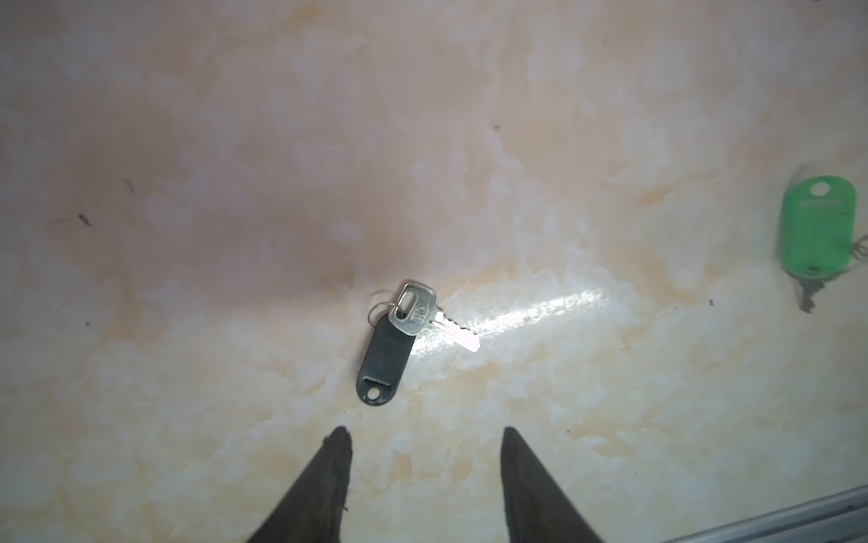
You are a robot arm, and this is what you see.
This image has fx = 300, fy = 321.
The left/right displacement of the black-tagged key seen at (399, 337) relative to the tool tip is 1 cm to the left.
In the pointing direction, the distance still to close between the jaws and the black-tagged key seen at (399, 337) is 7 cm.
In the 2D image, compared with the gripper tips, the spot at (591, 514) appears lower.
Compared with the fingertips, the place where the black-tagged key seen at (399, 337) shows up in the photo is higher.
